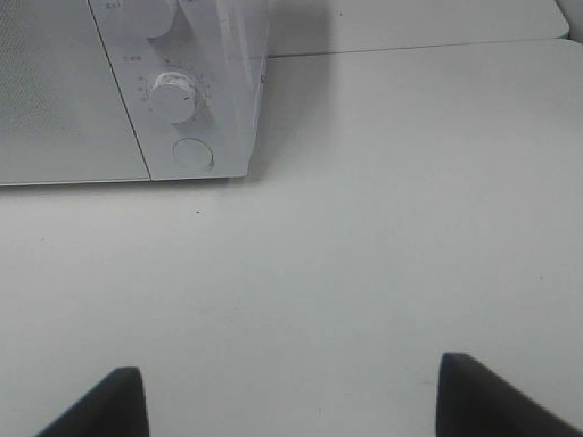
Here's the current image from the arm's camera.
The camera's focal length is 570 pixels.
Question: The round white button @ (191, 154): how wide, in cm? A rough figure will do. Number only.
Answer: 3

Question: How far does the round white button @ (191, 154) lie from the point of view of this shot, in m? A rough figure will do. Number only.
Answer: 0.50

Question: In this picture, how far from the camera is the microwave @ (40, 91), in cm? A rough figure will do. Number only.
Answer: 46

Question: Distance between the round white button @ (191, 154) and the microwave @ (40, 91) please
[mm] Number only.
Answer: 130

